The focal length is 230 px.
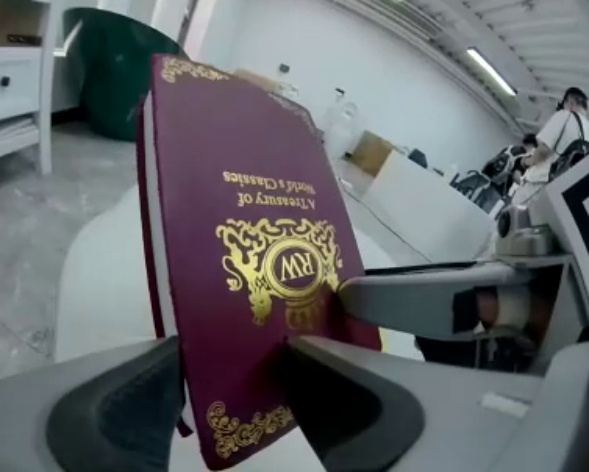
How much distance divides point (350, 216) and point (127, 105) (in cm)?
155.7

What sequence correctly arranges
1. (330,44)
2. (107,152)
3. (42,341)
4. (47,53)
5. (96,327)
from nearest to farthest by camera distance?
(96,327) → (42,341) → (47,53) → (107,152) → (330,44)

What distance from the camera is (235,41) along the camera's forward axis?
3207 mm

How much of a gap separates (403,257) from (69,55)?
88.18 inches

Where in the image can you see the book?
(239,283)

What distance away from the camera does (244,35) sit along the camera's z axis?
317.1 cm

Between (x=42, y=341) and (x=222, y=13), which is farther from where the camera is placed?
(x=222, y=13)

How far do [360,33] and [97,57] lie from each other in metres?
4.166

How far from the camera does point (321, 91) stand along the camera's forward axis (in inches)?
149.70

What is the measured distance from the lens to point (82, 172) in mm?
712

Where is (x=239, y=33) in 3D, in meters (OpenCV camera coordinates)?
(-0.735, -3.386, 3.144)

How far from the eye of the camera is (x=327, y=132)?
13.120 feet

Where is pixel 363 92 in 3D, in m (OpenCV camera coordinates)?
(1.292, -2.460, 3.834)

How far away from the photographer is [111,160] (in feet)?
2.902

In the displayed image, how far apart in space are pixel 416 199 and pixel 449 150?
3381mm

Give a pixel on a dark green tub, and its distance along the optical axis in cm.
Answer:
(121,63), 73.0 cm

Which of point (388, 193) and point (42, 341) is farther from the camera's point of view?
point (388, 193)

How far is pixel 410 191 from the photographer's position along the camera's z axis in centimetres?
214.0

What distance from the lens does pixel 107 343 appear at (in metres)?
0.212
